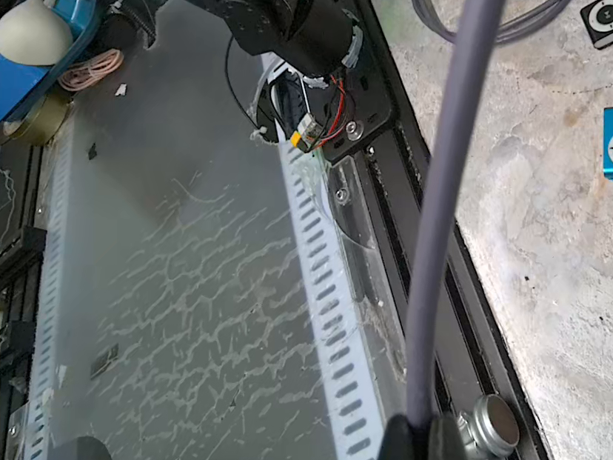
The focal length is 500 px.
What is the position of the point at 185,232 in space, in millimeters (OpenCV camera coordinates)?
(-106, -2, 508)

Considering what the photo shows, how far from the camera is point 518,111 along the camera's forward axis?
1.012ft

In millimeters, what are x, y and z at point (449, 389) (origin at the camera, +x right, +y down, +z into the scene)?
(86, 86, 295)

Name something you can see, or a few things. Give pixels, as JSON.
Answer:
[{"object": "cable", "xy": [462, 67]}]

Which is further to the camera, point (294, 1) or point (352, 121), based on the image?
point (352, 121)

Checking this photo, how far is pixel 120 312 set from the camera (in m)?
0.542

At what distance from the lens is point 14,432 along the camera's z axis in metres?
0.604

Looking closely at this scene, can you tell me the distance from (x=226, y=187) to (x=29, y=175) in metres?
0.432

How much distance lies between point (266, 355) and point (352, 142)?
6.34 inches

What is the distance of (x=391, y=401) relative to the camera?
1.043 ft

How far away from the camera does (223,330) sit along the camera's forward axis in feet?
1.434

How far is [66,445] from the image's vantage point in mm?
538

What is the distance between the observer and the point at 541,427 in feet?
0.853

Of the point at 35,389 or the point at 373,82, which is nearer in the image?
the point at 373,82

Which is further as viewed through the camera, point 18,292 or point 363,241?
point 18,292

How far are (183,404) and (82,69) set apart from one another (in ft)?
1.513

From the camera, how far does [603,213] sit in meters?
0.259

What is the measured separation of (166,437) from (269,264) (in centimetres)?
14.9
